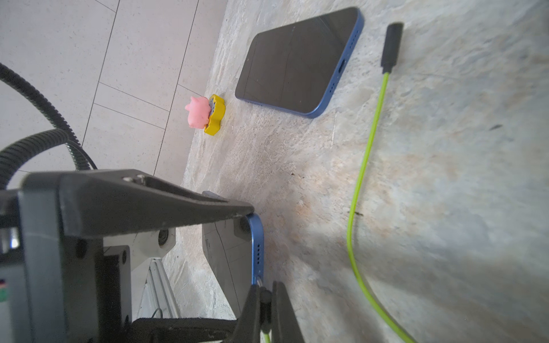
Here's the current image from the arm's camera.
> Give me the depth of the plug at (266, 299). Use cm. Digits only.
8.2
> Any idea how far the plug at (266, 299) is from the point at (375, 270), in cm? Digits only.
5.6
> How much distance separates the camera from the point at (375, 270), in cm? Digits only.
9.6
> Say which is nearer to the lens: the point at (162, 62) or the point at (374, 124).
point at (374, 124)
